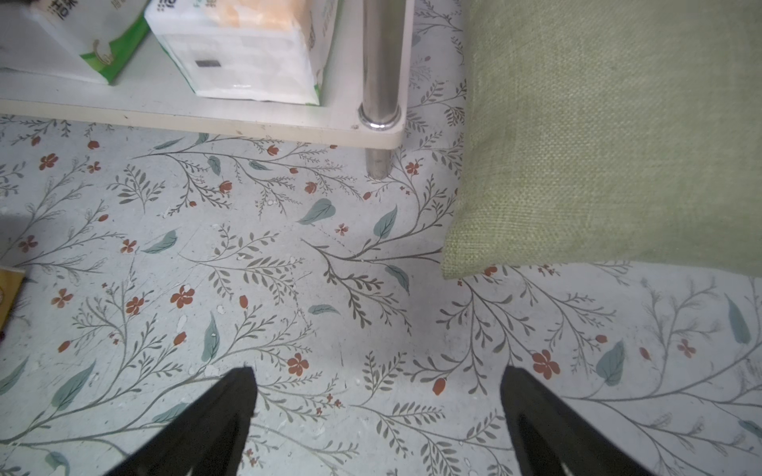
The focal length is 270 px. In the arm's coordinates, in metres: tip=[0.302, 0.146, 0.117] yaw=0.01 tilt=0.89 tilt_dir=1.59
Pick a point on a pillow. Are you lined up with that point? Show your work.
Pillow: pixel (612, 154)
Going straight down, the gripper lands at: (380, 374)
Gap right in the image ≈ 0.117 m
Gap up in the image ≈ 0.096 m
Image right, in the arm's axes = (cos(yaw), sin(yaw)) = (cos(0.01), sin(0.01)) = (1.000, 0.010)
Image up, in the arm's axes = (-sin(yaw), cos(yaw)) = (-0.010, 1.000)
Move = gap right × image right + gap up × image up = 0.117 × (1.000, 0.010) + 0.096 × (-0.010, 1.000) = (0.116, 0.097) m
Target = tip + move = (0.302, 0.146) + (0.116, 0.097) = (0.418, 0.243) m
Distance to move = √(0.116² + 0.097²) = 0.151 m
Lined up (within 0.02 m)? 0.151 ≥ 0.02, so no
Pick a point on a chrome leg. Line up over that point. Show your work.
Chrome leg: pixel (379, 113)
Going straight down, the gripper lands at: (380, 374)
Gap right in the image ≈ 0.001 m
Gap up in the image ≈ 0.153 m
Image right, in the arm's axes = (cos(yaw), sin(yaw)) = (cos(0.01), sin(0.01)) = (1.000, 0.010)
Image up, in the arm's axes = (-sin(yaw), cos(yaw)) = (-0.010, 1.000)
Move = gap right × image right + gap up × image up = 0.001 × (1.000, 0.010) + 0.153 × (-0.010, 1.000) = (-0.001, 0.153) m
Target = tip + move = (0.302, 0.146) + (-0.001, 0.153) = (0.301, 0.299) m
Distance to move = √((-0.001)² + 0.153²) = 0.153 m
Lined up before moving (within 0.02 m)? 0.153 ≥ 0.02, so no
